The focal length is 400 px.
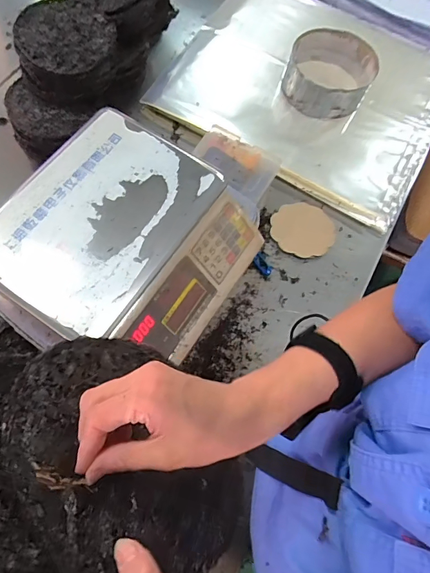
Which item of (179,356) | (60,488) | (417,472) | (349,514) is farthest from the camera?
(179,356)

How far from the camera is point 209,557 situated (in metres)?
0.28

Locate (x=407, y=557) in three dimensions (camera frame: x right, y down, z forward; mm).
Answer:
(107, 154, 237)

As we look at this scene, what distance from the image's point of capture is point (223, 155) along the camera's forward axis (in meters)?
0.86

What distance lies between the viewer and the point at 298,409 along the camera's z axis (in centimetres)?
30.2

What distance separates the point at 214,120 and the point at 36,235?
574mm

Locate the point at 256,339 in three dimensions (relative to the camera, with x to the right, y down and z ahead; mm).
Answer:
(78, 107, 801)

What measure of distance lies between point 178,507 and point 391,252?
1.05 metres

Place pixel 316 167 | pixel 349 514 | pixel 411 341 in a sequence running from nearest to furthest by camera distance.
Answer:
1. pixel 349 514
2. pixel 411 341
3. pixel 316 167

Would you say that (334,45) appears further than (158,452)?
Yes

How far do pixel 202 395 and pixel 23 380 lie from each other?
0.14m

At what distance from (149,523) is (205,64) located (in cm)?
102.9

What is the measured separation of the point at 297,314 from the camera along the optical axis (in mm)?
836

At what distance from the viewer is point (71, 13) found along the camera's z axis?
2.703 feet

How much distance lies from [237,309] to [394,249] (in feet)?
1.93

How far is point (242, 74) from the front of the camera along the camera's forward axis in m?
1.05

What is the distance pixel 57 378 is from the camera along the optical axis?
312mm

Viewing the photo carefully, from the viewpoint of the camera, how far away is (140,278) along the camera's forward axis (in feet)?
1.69

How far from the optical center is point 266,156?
2.946ft

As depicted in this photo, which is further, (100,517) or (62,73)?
(62,73)

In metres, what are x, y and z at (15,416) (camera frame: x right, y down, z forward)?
(-0.144, 0.094, 0.272)

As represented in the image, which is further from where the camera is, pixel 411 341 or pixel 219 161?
pixel 219 161

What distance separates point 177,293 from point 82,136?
276 millimetres
